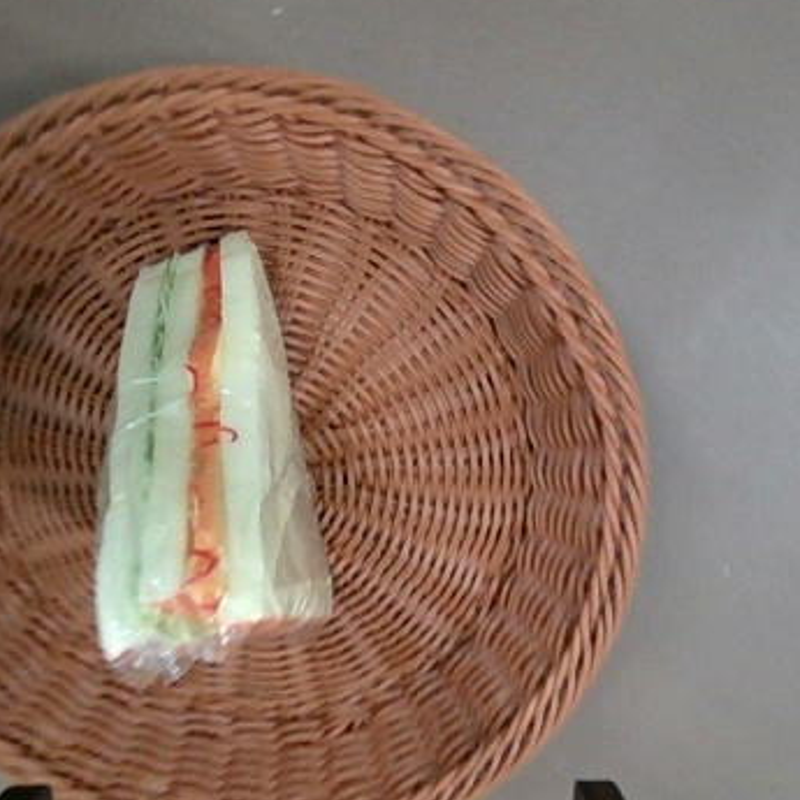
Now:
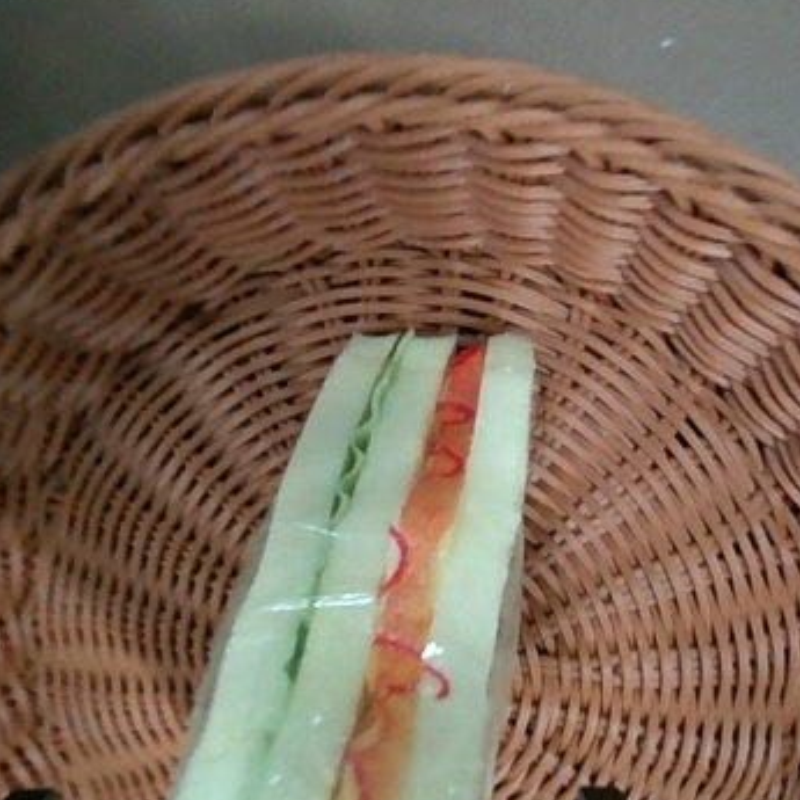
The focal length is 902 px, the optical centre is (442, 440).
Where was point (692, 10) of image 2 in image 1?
out of view
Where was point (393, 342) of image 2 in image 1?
[166, 263]
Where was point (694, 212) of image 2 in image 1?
[301, 121]
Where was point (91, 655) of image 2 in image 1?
[58, 540]
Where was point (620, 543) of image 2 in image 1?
[356, 342]
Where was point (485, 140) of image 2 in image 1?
[163, 119]
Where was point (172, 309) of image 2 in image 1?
[24, 292]
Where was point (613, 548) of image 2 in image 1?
[353, 346]
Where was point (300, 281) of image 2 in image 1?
[98, 247]
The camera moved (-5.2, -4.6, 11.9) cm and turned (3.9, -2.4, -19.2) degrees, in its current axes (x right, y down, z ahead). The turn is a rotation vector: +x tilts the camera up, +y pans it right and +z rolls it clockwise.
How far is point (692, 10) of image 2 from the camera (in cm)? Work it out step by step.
Match in image 1: out of view, so can't triangulate
Depth by eye: about 22.6 cm
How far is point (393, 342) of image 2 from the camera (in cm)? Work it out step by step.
Match in image 1: (166, 263)
Lens distortion: small
Corrected for the turn = (166, 263) rotated by (-3.9, 2.4, 19.2) degrees = (271, 254)
Parallax in x = 271 - 393 = -122 px
Pixels from centre = 271 - 442 = -171 px
Depth = (focal length * move right - pixels from centre * move ahead) / parallax = (902 * (-5.2) - (-171) * 11.9) / (-122) = (-4690.4 - (-2034.9)) / (-122) = -2655.5 / (-122) = 21.8 cm
